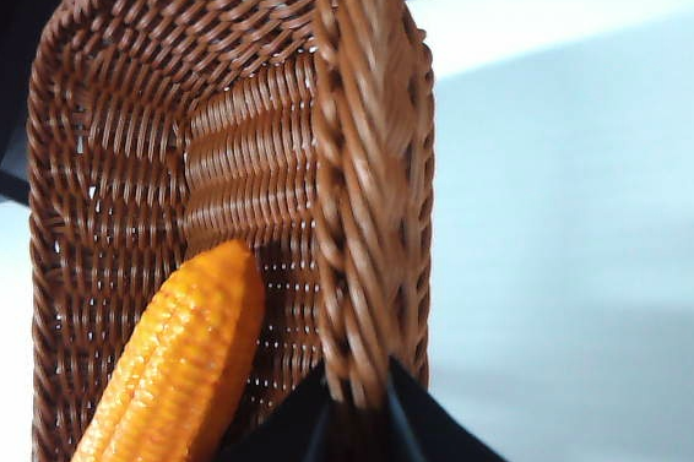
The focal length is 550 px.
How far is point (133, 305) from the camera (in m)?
0.250
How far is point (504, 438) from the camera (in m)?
0.281
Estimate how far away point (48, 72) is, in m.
0.233
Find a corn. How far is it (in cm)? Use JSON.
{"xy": [178, 367], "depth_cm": 19.0}
